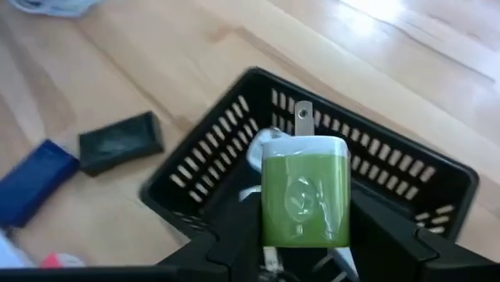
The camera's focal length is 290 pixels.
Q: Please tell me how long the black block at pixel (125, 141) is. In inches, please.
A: ~2.5 in
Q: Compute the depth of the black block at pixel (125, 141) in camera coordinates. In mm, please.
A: ~225 mm
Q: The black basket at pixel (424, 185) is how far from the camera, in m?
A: ~0.176 m
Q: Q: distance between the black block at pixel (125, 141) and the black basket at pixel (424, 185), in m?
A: ~0.218 m
